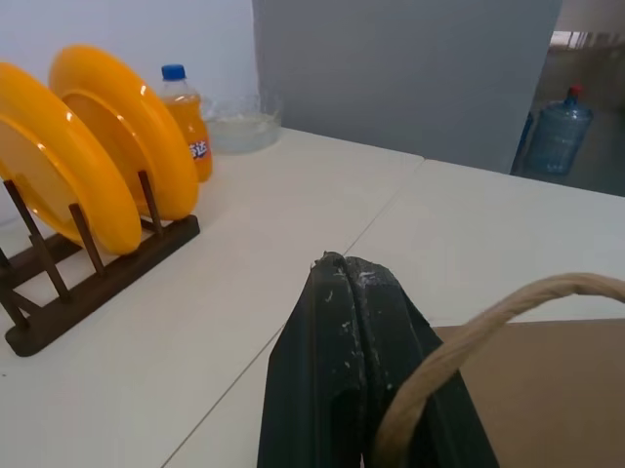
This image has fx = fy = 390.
Q1. If you measured from the camera, would the spot at [69, 55] or the spot at [390, 180] be closer? Return JSON.
A1. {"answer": "spot at [69, 55]"}

Q2. is the spot at [251, 68] behind the spot at [61, 327] depth-wise
Return JSON.
A2. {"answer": true}

Q3. From where this photo was taken, how far away is the spot at [91, 344]? In cm, please. Return JSON.
A3. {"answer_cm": 33.5}

